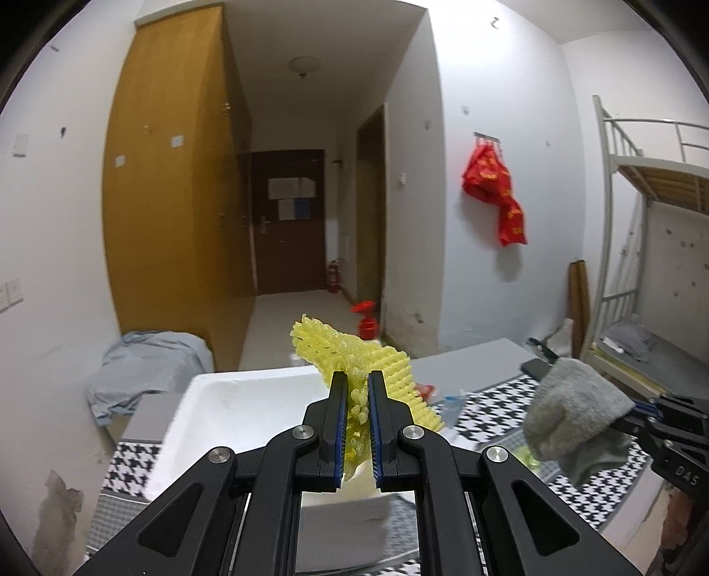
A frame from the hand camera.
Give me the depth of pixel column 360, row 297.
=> It's 300.0 cm away.
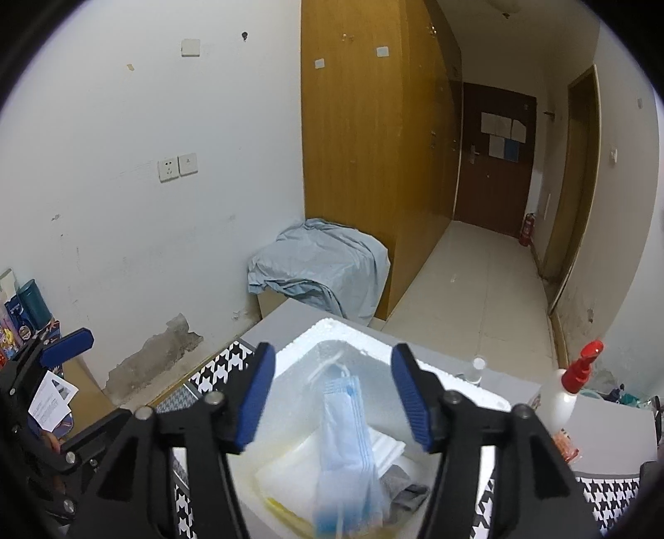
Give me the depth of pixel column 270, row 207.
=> It's 126.0 cm away.
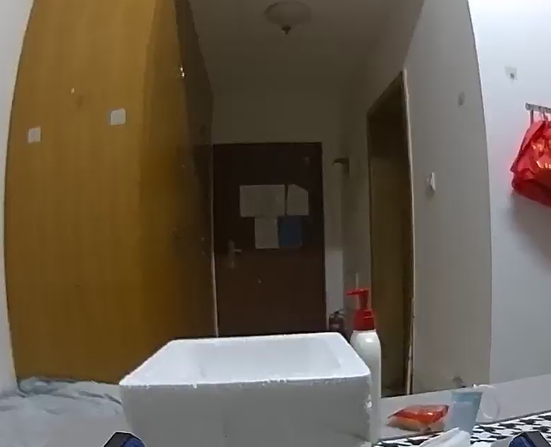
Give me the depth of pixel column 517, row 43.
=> It's 150.7 cm away.
